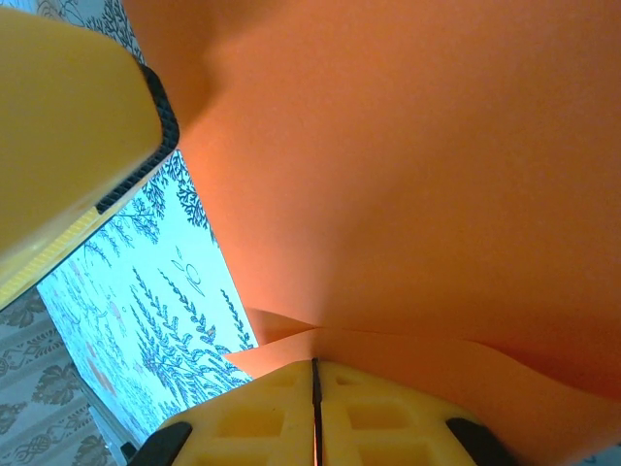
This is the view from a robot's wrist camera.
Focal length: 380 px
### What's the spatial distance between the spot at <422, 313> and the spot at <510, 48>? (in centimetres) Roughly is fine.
4 cm

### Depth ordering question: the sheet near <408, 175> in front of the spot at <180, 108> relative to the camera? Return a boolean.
true

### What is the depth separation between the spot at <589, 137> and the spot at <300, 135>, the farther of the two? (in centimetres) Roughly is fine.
Around 3 cm, I think.

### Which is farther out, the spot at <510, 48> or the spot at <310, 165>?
The spot at <310, 165> is farther.

